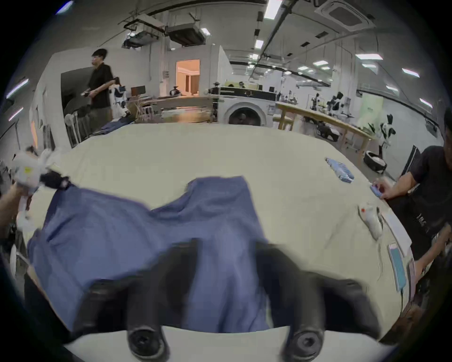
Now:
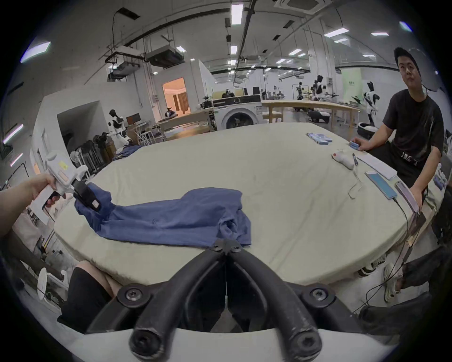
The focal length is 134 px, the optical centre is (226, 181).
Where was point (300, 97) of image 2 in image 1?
[314, 108]
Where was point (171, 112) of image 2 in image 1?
[176, 91]
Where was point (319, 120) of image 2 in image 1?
[328, 136]
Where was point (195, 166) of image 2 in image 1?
[158, 177]
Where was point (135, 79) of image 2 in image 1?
[150, 51]
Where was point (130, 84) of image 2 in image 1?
[144, 55]
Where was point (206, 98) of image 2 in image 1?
[216, 84]
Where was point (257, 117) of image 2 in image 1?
[266, 118]
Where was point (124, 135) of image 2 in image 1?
[123, 106]
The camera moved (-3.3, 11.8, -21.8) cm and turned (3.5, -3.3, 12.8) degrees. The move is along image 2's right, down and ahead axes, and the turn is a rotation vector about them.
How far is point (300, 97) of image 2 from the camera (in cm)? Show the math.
In image 1: (314, 108)
Lens distortion: too large to triangulate
Depth: about 485.4 cm
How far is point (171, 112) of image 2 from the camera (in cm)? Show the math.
In image 1: (176, 91)
Lens distortion: too large to triangulate
Depth: about 330.1 cm
